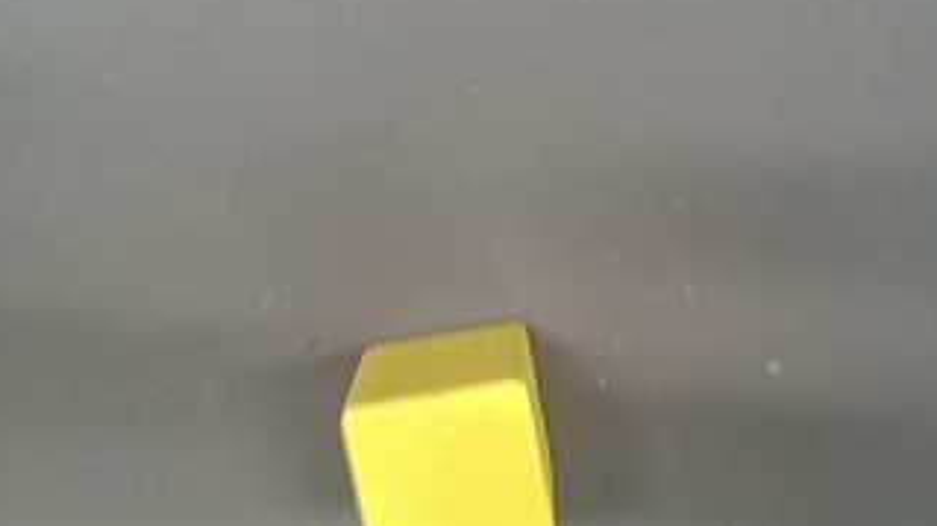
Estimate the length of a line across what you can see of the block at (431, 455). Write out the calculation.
Actual size: about 5.3 cm
Endpoints: (346, 470), (546, 436)
Size in pixels = sqrt((546 - 346)^2 + (470 - 436)^2) = 203 px
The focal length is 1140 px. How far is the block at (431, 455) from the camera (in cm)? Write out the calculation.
Distance = focal length * actual size / size in pixels = 1140 * 5.3 / 203 = 29.8 cm
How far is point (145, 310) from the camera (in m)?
0.343
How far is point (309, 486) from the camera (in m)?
0.351
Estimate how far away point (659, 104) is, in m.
0.324
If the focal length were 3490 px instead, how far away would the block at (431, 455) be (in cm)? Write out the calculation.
Distance = focal length * actual size / size in pixels = 3490 * 5.3 / 203 = 91.1 cm
